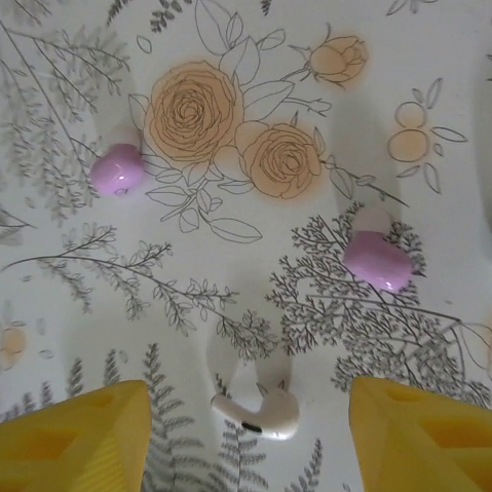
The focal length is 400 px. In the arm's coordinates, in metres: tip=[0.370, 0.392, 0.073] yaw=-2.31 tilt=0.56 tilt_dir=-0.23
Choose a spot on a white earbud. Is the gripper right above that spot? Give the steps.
White earbud: at (278, 415)
Spot straight below the gripper: (292, 350)
Error right in the picture ~ -0.004 m
Error up in the picture ~ -0.021 m
Picture right, in the arm's axes = (cos(yaw), sin(yaw)) = (cos(-2.31), sin(-2.31)) = (-0.674, -0.739)
Picture up, in the arm's axes = (-sin(yaw), cos(yaw)) = (0.739, -0.674)
Move = error right * picture right + error up * picture up = -0.004 * (-0.674, -0.739) + (-0.021) * (0.739, -0.674) = (-0.013, 0.017) m
Goal = tip + move = (0.370, 0.392) + (-0.013, 0.017) = (0.357, 0.409) m
Distance to move = sqrt((-0.013)**2 + 0.017**2) = 0.021 m
Lined up (within 0.02 m)? 0.021 >= 0.02, so no
